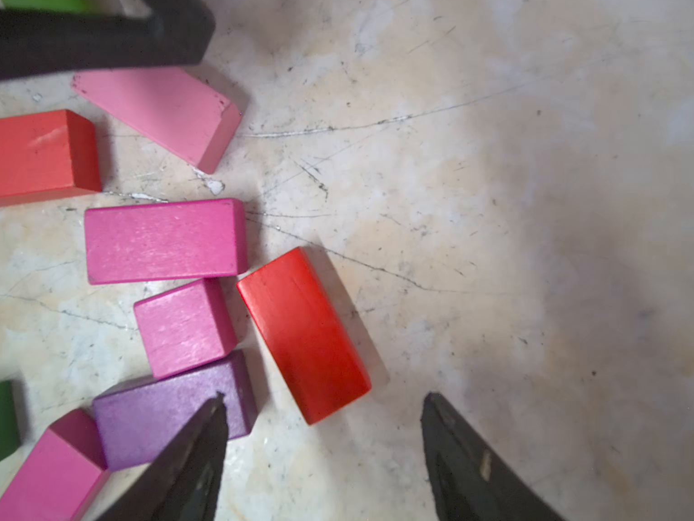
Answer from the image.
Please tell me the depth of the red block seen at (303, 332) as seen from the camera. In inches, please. Looks like 4.7 in.
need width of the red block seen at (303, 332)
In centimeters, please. About 3.0 cm, judging by the image.
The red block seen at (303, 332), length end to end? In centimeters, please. Roughly 6.0 cm.
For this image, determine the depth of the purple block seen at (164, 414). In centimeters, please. It's about 12.2 cm away.
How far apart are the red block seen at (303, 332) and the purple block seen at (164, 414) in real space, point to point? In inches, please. Roughly 2.5 in.
